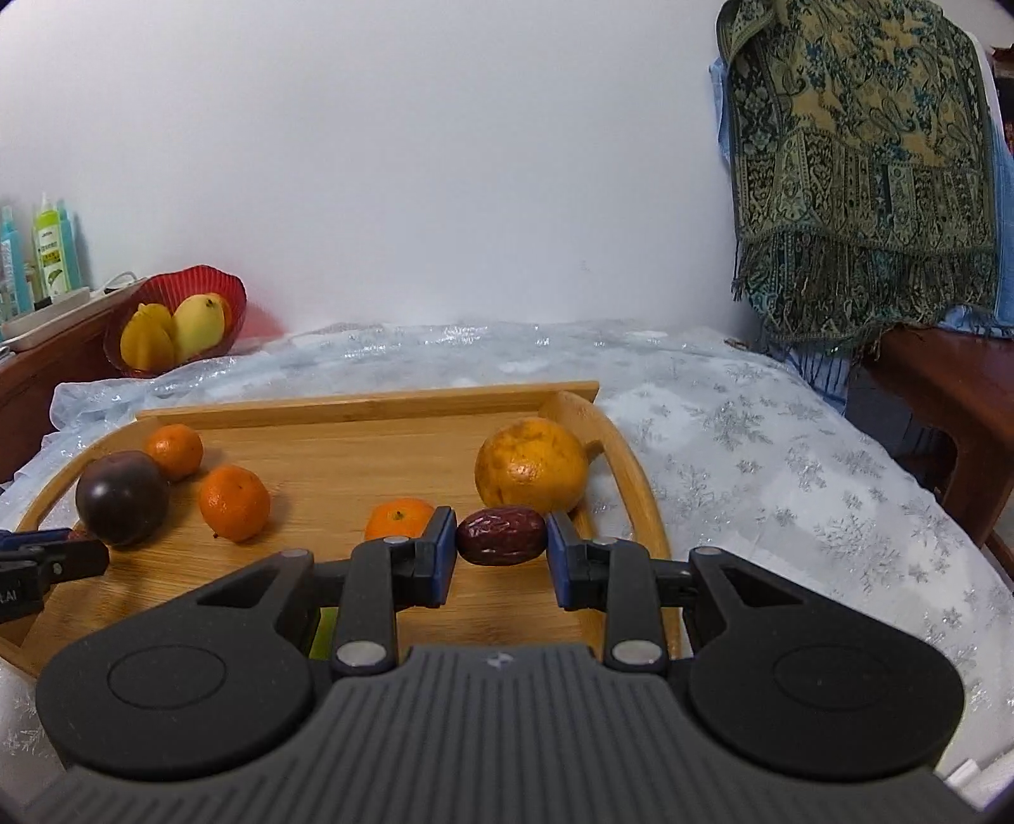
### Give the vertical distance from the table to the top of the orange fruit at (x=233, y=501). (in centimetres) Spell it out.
three centimetres

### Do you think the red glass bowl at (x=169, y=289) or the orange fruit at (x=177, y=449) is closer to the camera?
the orange fruit

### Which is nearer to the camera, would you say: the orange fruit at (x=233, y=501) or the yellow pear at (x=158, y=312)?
the orange fruit

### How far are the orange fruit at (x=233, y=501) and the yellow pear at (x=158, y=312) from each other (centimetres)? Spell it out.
thirty-eight centimetres

